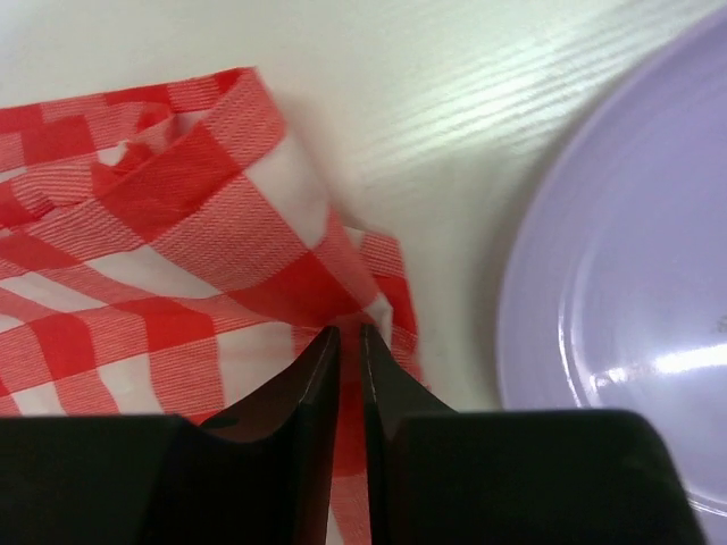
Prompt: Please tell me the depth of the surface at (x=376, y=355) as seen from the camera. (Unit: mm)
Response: Approximately 111mm.

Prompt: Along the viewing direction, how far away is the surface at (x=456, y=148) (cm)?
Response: It's about 15.6cm away.

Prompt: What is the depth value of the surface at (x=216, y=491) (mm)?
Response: That's 45mm.

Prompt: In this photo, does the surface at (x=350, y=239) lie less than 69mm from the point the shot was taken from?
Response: No.

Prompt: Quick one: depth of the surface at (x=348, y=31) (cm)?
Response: Roughly 15.5cm.

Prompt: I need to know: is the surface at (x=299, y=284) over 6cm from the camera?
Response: Yes.

